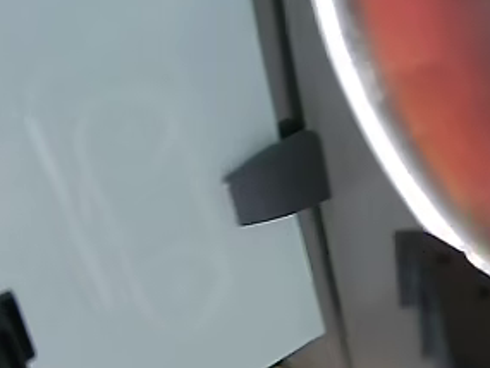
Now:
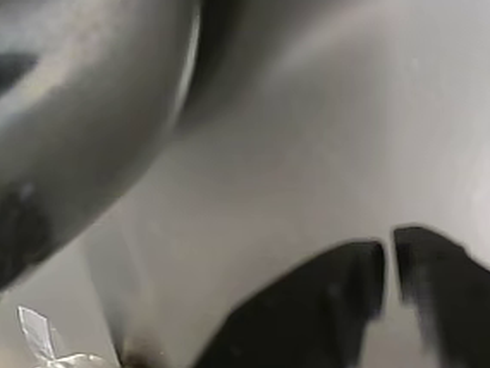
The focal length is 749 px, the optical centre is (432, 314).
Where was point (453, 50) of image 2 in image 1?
out of view
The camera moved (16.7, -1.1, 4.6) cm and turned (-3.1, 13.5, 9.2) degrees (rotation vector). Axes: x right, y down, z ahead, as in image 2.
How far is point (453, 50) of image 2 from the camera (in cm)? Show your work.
Match in image 1: out of view, so can't triangulate
Depth by eye ≈ 13.3 cm
